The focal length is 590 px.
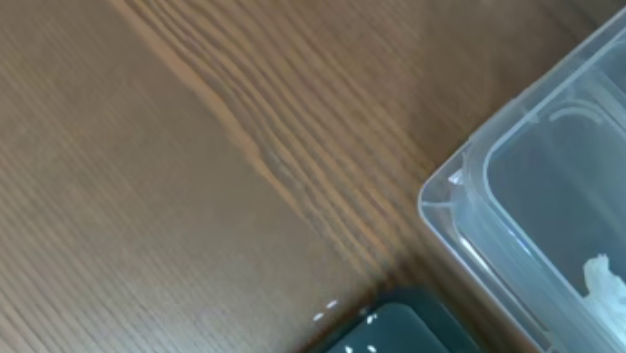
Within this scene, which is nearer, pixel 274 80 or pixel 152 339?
pixel 152 339

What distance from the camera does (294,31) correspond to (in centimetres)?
37.7

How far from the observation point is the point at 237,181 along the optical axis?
0.358 metres

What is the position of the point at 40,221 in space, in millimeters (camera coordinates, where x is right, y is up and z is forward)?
(-165, -28, 354)

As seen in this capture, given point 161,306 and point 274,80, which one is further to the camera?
point 274,80

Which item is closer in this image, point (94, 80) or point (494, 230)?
point (494, 230)

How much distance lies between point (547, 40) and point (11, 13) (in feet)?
1.113

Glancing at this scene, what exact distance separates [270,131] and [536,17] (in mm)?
182

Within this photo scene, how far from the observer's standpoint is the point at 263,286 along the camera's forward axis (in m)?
0.345

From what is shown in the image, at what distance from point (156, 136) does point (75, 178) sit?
5.6cm

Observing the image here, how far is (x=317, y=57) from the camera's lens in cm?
37.4

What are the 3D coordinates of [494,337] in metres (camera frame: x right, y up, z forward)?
(0.107, -0.094, 0.337)

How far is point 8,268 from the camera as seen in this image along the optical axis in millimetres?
349

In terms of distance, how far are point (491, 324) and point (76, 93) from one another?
289 mm

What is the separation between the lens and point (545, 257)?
0.340 m

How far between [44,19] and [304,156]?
0.189 meters

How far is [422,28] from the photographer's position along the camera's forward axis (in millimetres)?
377

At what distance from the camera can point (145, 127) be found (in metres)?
0.366

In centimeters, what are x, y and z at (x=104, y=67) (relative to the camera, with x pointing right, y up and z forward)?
(-13.1, 6.7, 37.4)

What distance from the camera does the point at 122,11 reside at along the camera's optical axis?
38.1 centimetres

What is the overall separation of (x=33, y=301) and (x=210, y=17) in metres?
0.205
